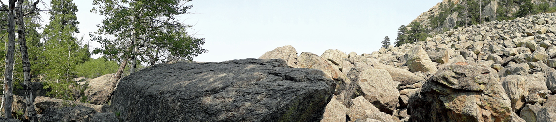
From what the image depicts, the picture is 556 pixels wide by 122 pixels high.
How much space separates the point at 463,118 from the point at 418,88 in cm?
560

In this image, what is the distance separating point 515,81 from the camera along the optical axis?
1451cm

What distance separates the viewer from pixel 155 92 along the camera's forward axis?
9.58 m

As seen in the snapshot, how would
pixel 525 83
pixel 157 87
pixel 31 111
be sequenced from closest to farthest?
pixel 157 87 → pixel 31 111 → pixel 525 83

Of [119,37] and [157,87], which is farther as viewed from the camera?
[119,37]

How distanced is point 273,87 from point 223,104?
1460 mm

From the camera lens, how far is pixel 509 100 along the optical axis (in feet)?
37.1

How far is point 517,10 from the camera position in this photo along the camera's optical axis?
227ft

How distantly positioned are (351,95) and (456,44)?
25347 millimetres

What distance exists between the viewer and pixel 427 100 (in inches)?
473

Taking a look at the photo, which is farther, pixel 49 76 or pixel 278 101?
pixel 49 76

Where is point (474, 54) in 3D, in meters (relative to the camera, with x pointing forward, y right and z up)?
(29.40, 17.21, 0.55)

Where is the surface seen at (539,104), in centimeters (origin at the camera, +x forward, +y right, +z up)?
(1425, 1108, -185)

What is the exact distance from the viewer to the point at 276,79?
31.3 ft

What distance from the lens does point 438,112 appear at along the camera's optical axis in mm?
11629

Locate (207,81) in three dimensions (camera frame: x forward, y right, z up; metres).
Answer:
(9.80, -2.07, -0.59)

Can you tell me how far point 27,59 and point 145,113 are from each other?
21.9 ft

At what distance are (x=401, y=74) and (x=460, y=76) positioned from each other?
23.1ft

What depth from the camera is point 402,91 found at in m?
16.2

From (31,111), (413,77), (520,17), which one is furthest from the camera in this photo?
(520,17)

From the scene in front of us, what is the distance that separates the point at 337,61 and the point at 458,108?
11213 millimetres

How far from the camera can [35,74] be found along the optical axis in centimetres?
2874
